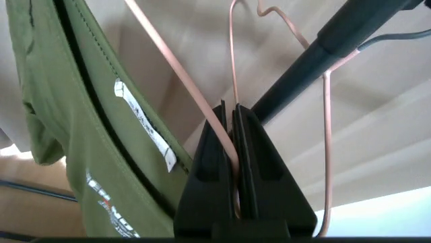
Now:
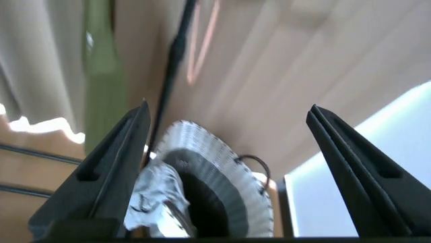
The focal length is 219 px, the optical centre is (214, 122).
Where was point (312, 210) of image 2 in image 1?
out of view
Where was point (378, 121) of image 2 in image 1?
[412, 193]
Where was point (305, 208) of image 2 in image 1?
out of view
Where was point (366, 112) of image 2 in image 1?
[398, 181]
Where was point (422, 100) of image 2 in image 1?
out of view
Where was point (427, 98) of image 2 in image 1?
out of view
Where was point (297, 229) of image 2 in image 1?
out of view
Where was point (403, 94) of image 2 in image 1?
out of view
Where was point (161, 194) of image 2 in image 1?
out of view
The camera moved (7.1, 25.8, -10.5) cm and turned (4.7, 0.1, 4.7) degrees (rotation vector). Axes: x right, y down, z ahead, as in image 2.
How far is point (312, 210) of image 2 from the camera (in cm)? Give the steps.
Same point in image 1: out of view, so can't triangulate
Depth by eye ≈ 103.7 cm
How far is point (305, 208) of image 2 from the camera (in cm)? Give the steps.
Same point in image 1: out of view, so can't triangulate
Depth by eye ≈ 107.9 cm
